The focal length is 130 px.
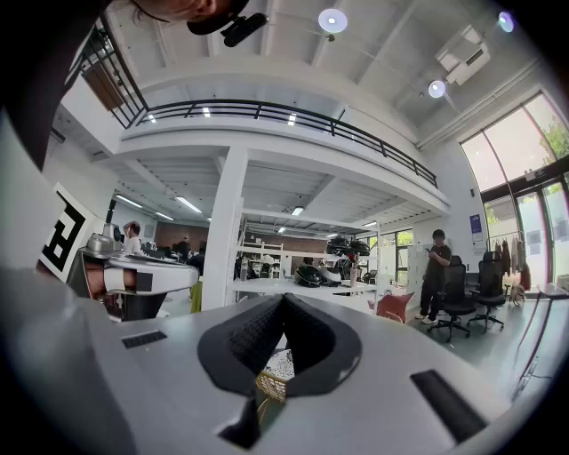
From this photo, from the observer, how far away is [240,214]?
4.383 feet

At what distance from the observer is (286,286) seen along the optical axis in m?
1.401

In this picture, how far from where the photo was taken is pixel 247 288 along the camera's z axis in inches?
49.50

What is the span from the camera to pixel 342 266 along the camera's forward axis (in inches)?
63.63

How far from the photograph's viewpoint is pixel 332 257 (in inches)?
56.70

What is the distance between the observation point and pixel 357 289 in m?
1.424

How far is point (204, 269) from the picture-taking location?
1.123 meters

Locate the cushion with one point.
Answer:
(271,368)
